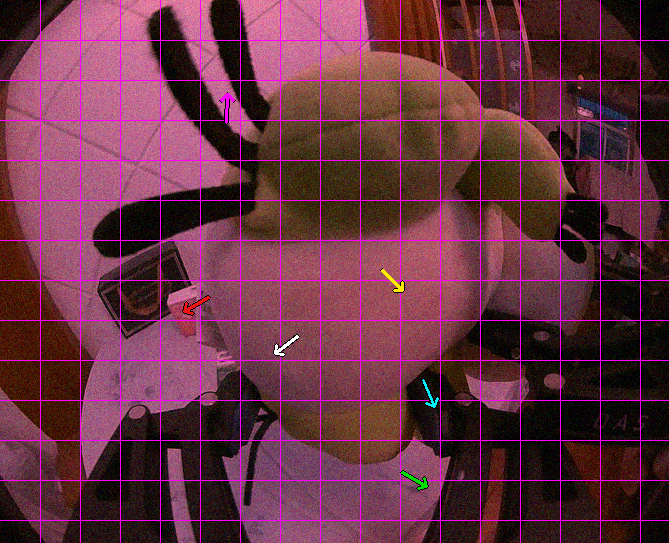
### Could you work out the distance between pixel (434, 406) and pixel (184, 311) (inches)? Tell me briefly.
Just about 23.6 inches.

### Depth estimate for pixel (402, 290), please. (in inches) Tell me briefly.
About 2.6 inches.

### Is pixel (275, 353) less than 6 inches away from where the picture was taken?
Yes

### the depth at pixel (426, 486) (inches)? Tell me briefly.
About 10.7 inches.

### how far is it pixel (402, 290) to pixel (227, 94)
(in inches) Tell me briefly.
Looks like 34.5 inches.

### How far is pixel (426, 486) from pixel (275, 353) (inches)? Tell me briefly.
They're about 14.9 inches apart.

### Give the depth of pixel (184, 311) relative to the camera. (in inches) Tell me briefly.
Close to 20.9 inches.

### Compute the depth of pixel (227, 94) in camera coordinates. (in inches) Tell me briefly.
Depth: 23.6 inches.

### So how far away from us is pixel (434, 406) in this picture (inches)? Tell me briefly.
Around 2.9 inches.

